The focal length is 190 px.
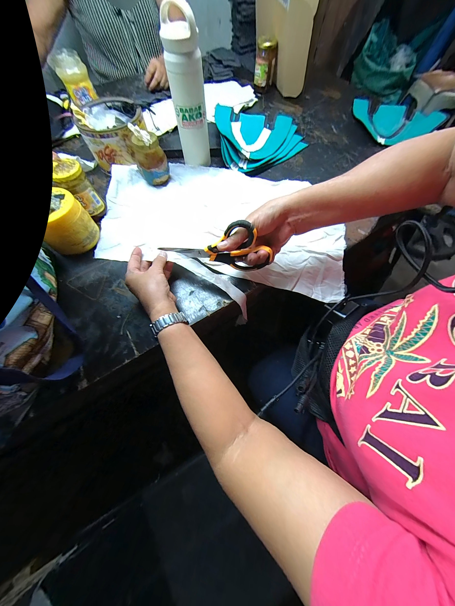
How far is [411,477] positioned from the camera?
136mm

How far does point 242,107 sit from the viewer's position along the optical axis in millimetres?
612

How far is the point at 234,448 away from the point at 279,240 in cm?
28.1

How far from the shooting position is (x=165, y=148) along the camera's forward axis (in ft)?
1.757

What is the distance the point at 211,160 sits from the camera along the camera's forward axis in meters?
0.536

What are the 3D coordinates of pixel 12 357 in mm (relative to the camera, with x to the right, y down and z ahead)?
(-263, 67, 237)

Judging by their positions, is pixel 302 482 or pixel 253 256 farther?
pixel 253 256

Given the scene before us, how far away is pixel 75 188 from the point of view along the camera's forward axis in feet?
1.251

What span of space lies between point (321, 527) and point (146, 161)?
616 millimetres

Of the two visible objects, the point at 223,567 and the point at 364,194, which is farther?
the point at 223,567

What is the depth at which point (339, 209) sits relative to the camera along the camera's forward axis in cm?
27.4

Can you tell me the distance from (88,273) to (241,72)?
918 millimetres

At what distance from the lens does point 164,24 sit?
12.79 inches

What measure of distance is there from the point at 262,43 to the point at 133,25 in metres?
0.532

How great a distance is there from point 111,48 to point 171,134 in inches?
24.66

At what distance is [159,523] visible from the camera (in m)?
0.402

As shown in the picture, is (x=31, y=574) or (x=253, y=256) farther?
(x=31, y=574)

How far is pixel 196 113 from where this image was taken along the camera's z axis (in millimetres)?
402

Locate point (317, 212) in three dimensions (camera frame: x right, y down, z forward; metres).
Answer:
(0.128, -0.129, 0.278)

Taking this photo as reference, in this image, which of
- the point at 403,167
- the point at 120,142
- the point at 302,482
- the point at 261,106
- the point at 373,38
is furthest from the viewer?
the point at 373,38

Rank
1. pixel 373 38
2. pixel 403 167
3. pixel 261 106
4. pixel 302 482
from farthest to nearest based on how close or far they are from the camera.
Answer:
pixel 373 38 → pixel 261 106 → pixel 403 167 → pixel 302 482

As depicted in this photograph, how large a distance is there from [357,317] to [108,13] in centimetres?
130.1

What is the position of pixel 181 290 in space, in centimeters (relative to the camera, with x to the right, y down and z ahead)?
(-8.6, -2.4, 36.6)
